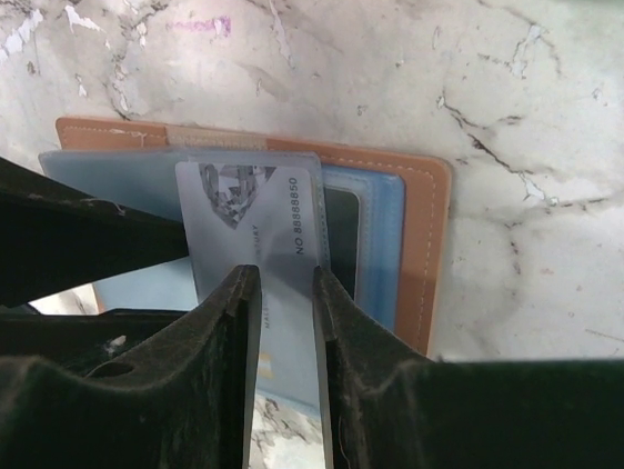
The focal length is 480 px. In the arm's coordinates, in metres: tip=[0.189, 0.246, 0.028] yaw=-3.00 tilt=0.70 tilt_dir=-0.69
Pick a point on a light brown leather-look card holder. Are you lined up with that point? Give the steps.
Light brown leather-look card holder: at (86, 133)
Going straight down, the gripper lands at: (302, 262)
Offset right in the image ≈ -0.105 m
Offset up in the image ≈ 0.032 m
Image right, in the arm's axes = (cos(yaw), sin(yaw)) = (cos(-3.00), sin(-3.00)) = (-0.990, -0.141)
Image up, in the arm's axes = (-sin(yaw), cos(yaw)) = (0.141, -0.990)
Move = offset right · image right + offset up · image up = -0.105 · (-0.990, -0.141) + 0.032 · (0.141, -0.990) = (0.108, -0.017) m
Goal = tip + move = (0.189, 0.246) + (0.108, -0.017) = (0.297, 0.229) m
Length of the move = √(0.108² + (-0.017)²) = 0.109 m
Lined up (within 0.02 m)? 0.109 ≥ 0.02, so no
